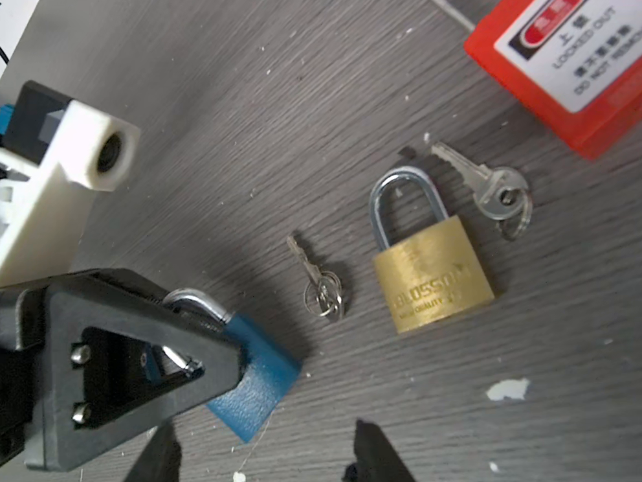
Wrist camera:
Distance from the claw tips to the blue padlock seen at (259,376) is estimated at 8.1 cm.
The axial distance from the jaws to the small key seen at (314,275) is 9.2 cm.
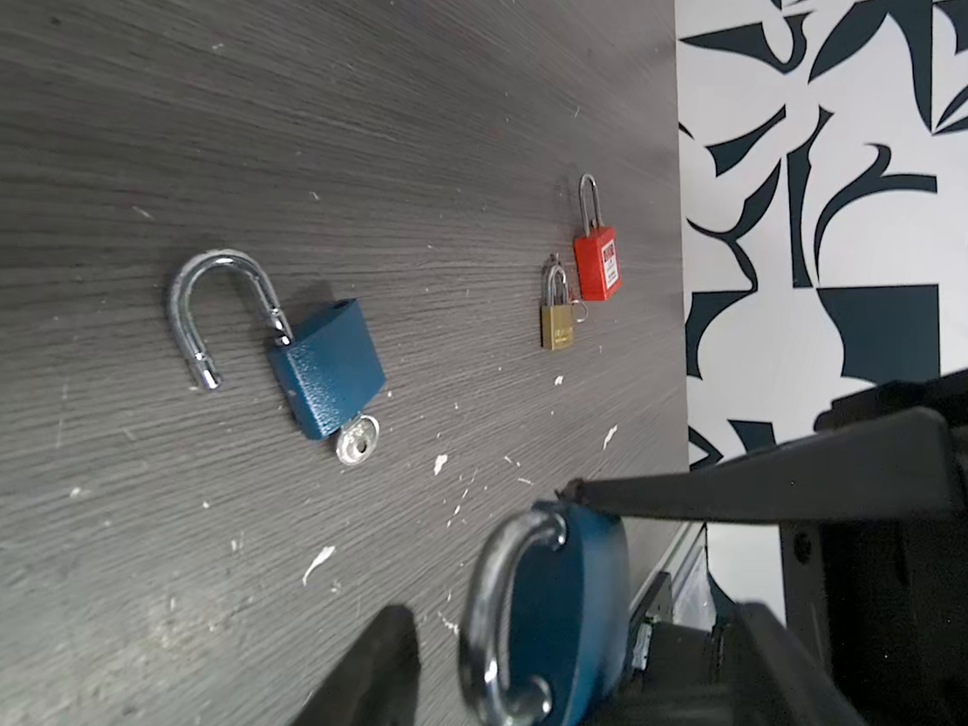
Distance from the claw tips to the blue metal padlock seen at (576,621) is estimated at 1.3 cm.
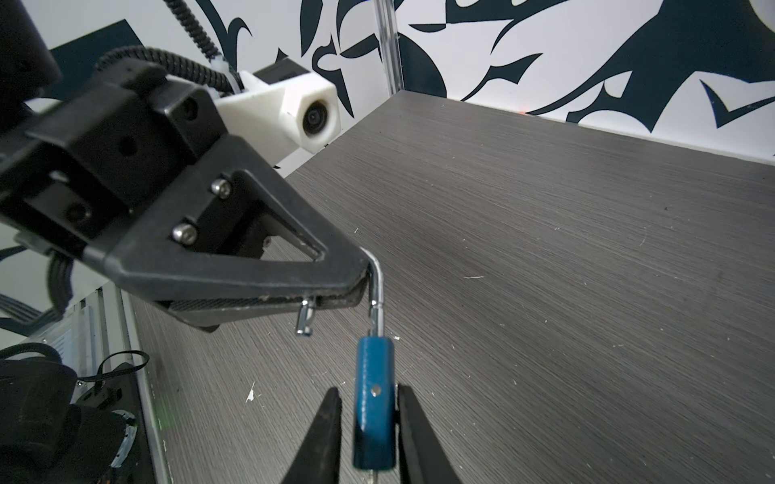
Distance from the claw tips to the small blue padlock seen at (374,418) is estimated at 1.8 cm.
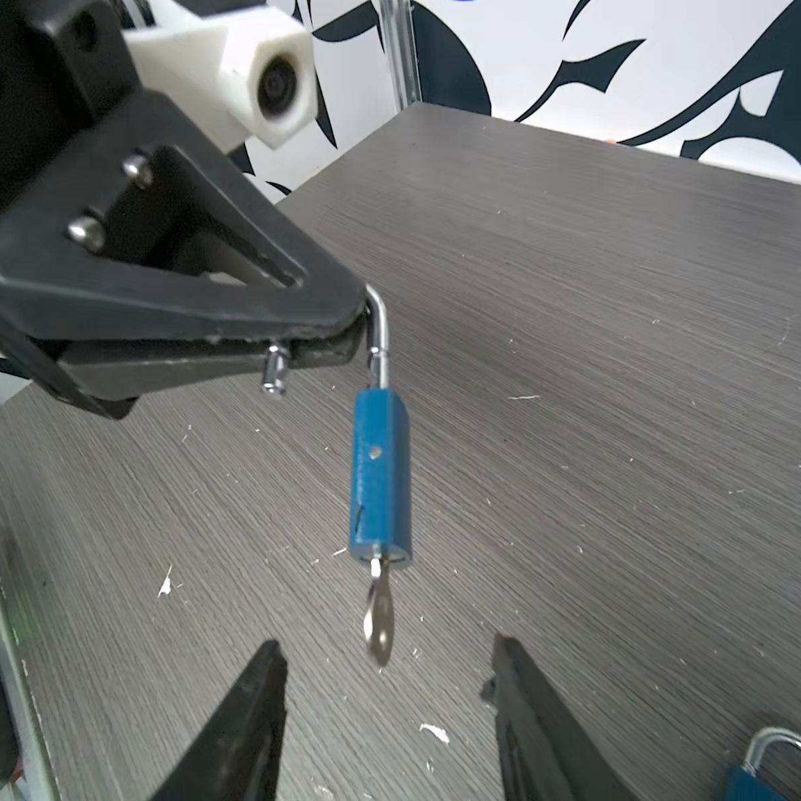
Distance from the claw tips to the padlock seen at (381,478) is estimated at 3.6 cm.
